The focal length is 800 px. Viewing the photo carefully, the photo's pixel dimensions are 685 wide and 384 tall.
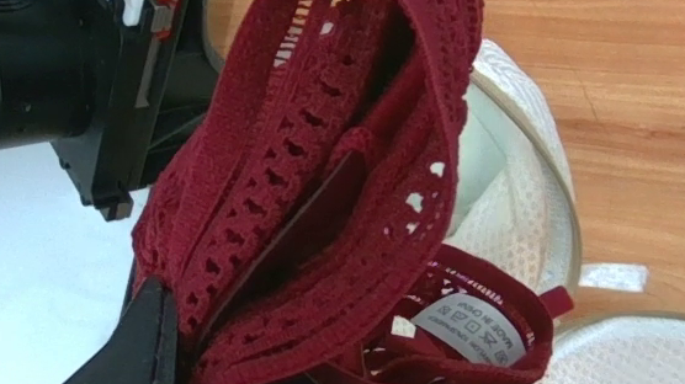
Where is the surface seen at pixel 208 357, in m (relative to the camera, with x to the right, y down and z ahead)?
(-0.017, 0.021, 0.098)

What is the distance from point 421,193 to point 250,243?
2.3 centimetres

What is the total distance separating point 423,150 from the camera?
104 millimetres

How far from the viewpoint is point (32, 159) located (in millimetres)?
373

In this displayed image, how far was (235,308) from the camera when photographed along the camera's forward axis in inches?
4.09

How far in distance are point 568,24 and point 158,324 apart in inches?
14.69

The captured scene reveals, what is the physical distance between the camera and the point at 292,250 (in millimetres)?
105

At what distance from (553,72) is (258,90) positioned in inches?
13.62

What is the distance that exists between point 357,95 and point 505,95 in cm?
19.2

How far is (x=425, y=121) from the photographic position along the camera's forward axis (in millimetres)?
104

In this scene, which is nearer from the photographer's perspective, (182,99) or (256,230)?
(256,230)

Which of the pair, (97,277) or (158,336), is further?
(97,277)

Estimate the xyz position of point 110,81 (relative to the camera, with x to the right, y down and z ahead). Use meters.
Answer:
(-0.072, -0.034, 0.239)

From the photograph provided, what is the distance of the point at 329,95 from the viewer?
106 millimetres

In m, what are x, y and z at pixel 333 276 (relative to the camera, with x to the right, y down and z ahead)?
(-0.001, 0.011, 0.102)

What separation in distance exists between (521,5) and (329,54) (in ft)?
1.167

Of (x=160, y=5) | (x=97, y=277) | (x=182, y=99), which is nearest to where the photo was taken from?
(x=160, y=5)

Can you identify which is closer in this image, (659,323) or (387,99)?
(387,99)

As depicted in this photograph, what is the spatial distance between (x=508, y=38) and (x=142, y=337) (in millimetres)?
366

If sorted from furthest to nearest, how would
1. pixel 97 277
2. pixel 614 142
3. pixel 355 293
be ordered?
pixel 614 142
pixel 97 277
pixel 355 293

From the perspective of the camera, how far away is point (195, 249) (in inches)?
4.22

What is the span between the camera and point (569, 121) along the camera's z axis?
42.9 cm

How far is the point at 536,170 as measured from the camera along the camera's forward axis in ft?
1.019
